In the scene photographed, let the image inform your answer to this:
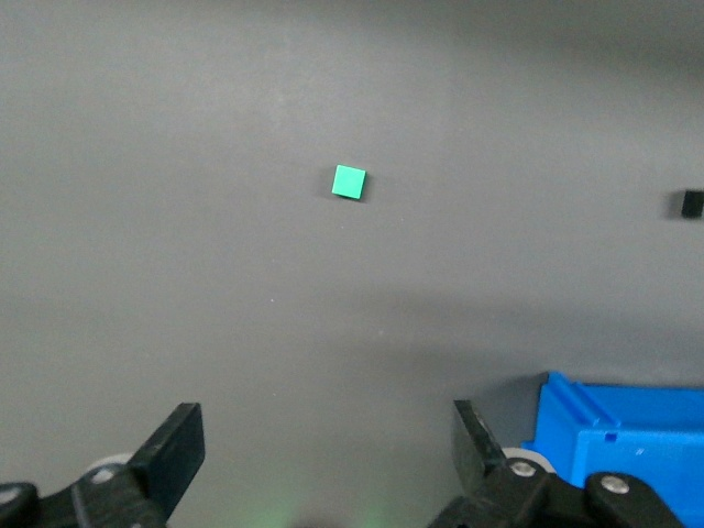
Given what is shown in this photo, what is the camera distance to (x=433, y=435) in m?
0.64

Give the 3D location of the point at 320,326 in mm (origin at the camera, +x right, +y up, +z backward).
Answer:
(-49, -81, -606)

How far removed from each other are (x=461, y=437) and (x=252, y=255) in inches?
19.27

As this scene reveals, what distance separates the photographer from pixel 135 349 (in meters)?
0.62

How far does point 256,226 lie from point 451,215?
26.2cm

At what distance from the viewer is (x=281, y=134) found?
55.3 cm

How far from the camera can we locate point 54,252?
0.60 m

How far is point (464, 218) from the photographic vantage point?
567 mm

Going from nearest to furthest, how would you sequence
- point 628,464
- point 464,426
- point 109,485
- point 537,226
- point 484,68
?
1. point 109,485
2. point 464,426
3. point 484,68
4. point 537,226
5. point 628,464

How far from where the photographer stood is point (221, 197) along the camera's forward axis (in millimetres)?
572

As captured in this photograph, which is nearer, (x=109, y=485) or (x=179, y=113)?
(x=109, y=485)

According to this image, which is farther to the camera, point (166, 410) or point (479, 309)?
point (166, 410)

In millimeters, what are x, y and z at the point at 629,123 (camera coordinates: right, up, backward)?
(347, 183, -534)

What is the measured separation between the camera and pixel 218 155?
56.1 centimetres

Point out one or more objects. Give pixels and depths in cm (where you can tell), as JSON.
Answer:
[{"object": "black cube", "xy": [691, 202]}, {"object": "blue bin", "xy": [616, 424], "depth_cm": 47.3}, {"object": "green cube", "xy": [349, 182], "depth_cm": 53.1}]

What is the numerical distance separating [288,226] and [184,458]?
0.46 m

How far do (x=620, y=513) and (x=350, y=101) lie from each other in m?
0.53

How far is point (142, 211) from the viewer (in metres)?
0.58
